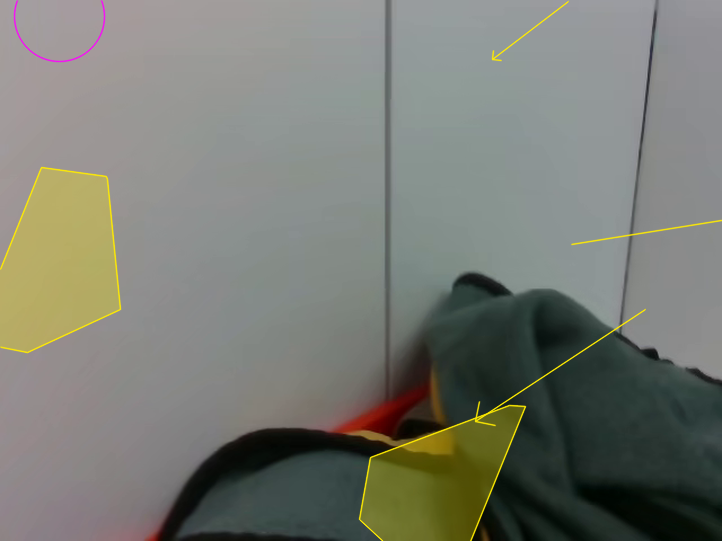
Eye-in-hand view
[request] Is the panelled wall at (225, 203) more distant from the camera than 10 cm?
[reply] yes
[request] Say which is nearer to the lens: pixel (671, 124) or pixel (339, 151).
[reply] pixel (339, 151)
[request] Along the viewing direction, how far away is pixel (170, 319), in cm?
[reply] roughly 25.2 cm
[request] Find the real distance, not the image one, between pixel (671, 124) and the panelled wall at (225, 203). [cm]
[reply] roughly 47.5 cm
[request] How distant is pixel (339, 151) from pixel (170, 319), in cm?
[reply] roughly 10.3 cm
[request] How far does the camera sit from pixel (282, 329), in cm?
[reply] roughly 29.5 cm
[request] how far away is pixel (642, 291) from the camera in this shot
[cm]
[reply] roughly 64.0 cm
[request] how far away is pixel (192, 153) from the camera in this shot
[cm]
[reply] roughly 24.0 cm
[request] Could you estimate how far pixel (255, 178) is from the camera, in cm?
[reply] roughly 26.3 cm
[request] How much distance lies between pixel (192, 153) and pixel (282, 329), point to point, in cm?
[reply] roughly 8.9 cm
